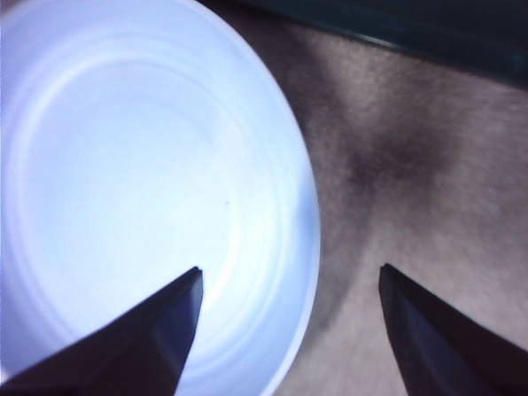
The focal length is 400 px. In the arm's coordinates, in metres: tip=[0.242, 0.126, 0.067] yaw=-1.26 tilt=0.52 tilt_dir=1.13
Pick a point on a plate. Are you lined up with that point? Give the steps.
Plate: at (156, 160)
Spot straight below the gripper: (320, 260)
Offset right in the picture ≈ -0.084 m
Offset up in the picture ≈ 0.036 m
Picture right, in the arm's axes = (cos(yaw), sin(yaw)) = (cos(-1.26), sin(-1.26)) = (0.306, -0.952)
Picture up, in the arm's axes = (-sin(yaw), cos(yaw)) = (0.952, 0.306)
Move = offset right × picture right + offset up × picture up = -0.084 × (0.306, -0.952) + 0.036 × (0.952, 0.306) = (0.009, 0.091) m
New position = tip + move = (0.242, 0.126) + (0.009, 0.091) = (0.251, 0.217) m
Distance to move = √(0.009² + 0.091²) = 0.091 m
Lined up (within 0.02 m)? 0.091 ≥ 0.02, so no
